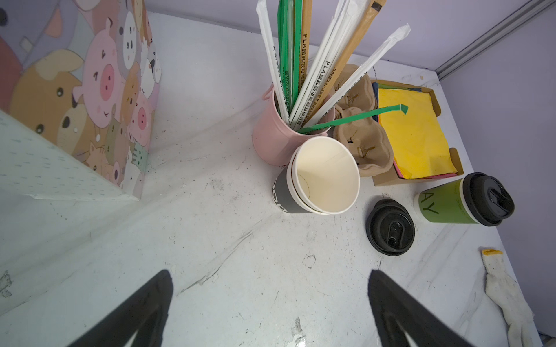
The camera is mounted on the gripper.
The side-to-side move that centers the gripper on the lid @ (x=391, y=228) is 216 mm right.
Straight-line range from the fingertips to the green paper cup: 410 mm.
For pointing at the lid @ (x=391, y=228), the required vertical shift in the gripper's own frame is down.
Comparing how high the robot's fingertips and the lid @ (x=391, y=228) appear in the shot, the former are lower.
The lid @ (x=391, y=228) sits 358 mm from the camera.
